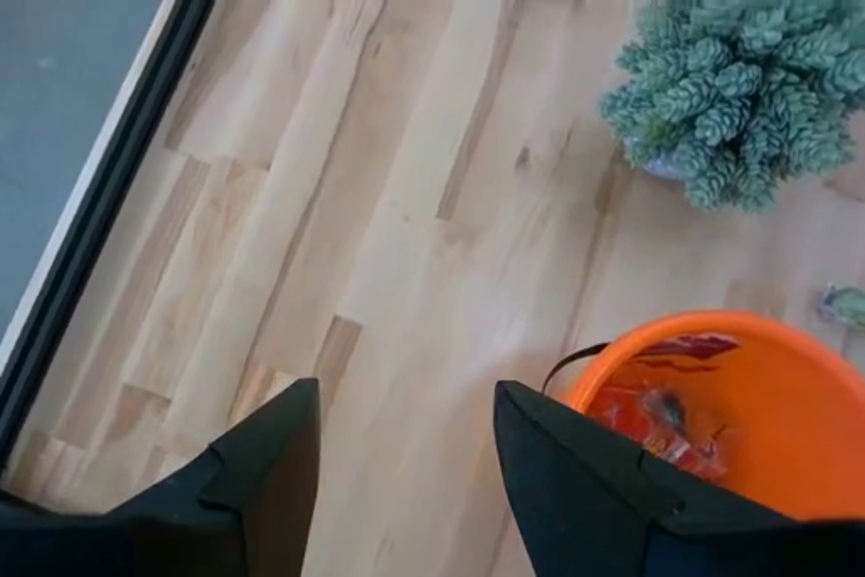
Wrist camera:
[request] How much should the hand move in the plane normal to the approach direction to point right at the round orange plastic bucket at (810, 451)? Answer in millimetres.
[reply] 232 millimetres right / 116 millimetres down
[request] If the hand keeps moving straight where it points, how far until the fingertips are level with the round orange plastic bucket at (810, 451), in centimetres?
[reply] 15.1 centimetres
